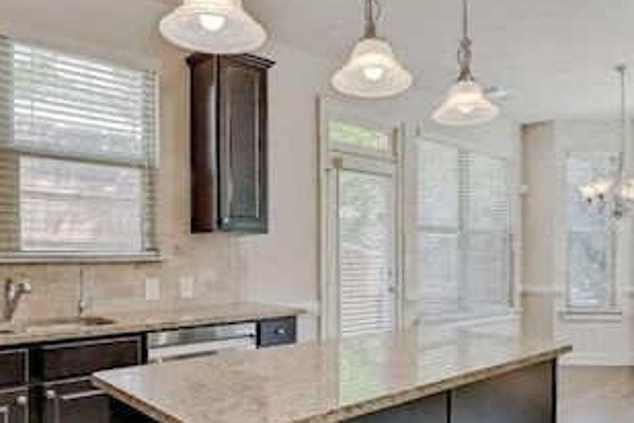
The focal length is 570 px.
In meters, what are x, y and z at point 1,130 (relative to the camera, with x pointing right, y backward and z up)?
(-1.64, -3.11, 0.41)

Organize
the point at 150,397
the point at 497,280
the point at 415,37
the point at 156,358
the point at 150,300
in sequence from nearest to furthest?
1. the point at 150,397
2. the point at 156,358
3. the point at 150,300
4. the point at 415,37
5. the point at 497,280

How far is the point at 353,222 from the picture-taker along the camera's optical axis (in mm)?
4812

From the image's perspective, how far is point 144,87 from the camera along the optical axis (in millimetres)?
3658

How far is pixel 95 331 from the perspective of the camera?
9.02ft

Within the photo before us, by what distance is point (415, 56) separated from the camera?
15.3ft

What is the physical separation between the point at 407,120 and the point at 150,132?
258cm

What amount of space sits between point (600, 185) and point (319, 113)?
2969 millimetres

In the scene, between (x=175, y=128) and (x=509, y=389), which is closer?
(x=509, y=389)

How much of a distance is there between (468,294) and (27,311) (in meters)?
4.33

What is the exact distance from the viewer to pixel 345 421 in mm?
1412

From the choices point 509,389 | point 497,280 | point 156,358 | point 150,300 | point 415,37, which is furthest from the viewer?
point 497,280

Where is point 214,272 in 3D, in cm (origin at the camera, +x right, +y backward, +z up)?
(-69, -389, -42)

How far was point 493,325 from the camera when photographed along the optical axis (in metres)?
6.27

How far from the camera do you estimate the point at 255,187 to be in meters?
3.78

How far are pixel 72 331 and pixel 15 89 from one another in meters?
1.37

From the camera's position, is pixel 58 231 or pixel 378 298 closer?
pixel 58 231

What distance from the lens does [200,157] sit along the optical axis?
3.73 meters

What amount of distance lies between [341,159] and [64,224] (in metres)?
2.23

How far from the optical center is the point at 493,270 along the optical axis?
638 centimetres

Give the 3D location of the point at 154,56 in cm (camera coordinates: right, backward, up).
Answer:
(-99, -369, 94)

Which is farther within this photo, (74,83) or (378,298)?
(378,298)

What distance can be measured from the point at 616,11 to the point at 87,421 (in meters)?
3.96
